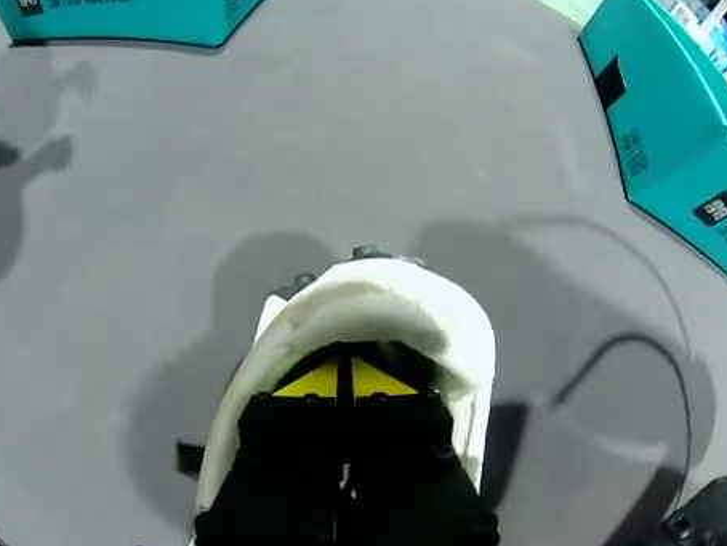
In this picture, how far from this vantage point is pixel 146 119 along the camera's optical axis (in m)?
0.19

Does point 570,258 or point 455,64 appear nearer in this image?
point 570,258

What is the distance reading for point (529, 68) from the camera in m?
0.28

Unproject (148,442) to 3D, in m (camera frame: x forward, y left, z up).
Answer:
(0.143, 0.115, -0.098)

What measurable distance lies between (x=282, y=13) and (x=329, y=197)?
0.20 m

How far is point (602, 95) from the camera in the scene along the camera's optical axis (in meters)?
0.29

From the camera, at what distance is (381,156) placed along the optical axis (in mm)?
213

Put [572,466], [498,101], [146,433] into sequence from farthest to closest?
1. [498,101]
2. [572,466]
3. [146,433]

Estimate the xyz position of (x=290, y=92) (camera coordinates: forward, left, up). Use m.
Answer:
(0.215, 0.052, 0.129)

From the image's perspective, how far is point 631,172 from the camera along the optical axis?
0.25 meters

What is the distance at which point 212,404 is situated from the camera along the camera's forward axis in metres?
0.16

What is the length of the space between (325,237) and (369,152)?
0.07 meters

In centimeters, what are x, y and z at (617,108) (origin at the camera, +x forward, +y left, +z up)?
(26.8, -28.9, 17.3)

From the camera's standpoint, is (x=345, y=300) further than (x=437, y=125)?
No

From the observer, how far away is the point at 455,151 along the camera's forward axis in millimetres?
226

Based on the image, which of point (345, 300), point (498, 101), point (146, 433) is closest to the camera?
point (345, 300)

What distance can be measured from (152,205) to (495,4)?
452 mm

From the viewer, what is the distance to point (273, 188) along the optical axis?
7.64 inches

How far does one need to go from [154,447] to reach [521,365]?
0.22 m

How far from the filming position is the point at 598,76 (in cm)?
29.9

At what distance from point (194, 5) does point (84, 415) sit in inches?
11.51

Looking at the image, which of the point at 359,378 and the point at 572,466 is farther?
the point at 572,466

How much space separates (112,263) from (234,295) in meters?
0.08
